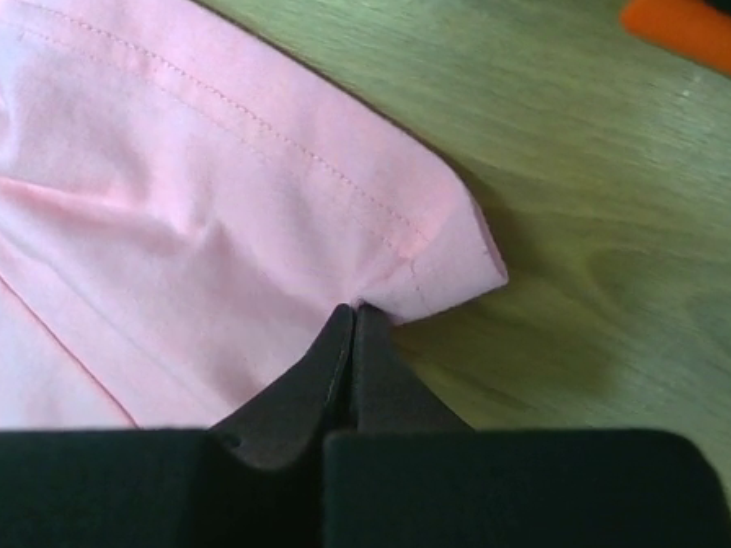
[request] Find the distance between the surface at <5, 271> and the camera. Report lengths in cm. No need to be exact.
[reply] 19
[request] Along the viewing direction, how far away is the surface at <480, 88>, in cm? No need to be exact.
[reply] 14
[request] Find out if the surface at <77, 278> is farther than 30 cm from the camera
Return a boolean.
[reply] false
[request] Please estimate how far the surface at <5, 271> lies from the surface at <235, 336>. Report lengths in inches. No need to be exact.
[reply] 3
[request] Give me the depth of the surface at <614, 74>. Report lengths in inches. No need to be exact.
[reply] 5
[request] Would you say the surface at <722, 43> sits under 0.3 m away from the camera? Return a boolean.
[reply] true
